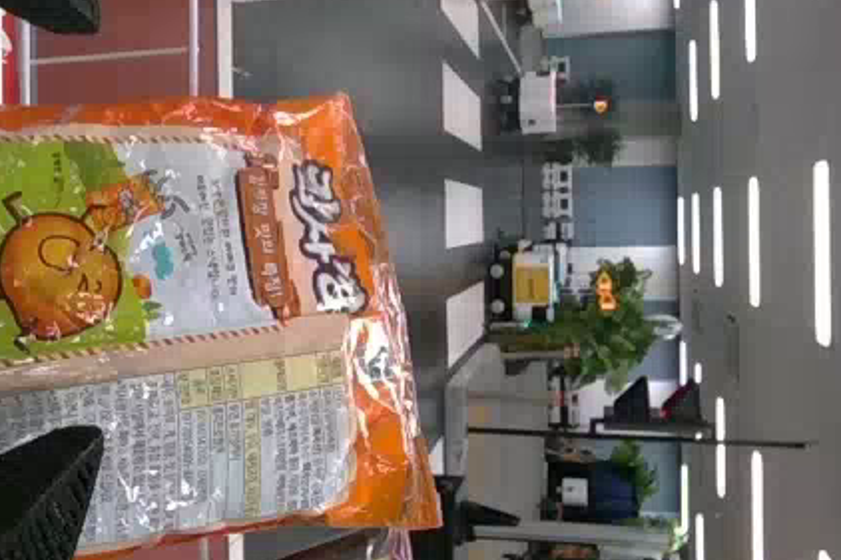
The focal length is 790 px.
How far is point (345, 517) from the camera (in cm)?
26.9
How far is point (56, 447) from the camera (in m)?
0.153
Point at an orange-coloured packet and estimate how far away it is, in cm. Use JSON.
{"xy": [158, 272], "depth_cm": 23.8}
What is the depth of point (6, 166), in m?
0.227
